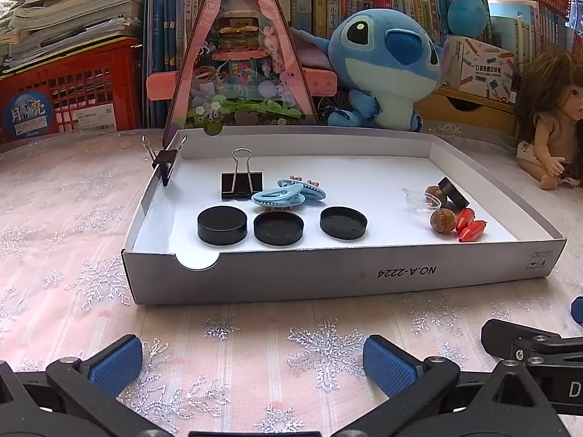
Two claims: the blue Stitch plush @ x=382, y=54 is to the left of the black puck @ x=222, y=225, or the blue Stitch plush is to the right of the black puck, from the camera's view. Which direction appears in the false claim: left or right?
left
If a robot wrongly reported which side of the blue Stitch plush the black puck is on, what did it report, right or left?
right
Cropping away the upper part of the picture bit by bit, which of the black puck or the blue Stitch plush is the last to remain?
the black puck
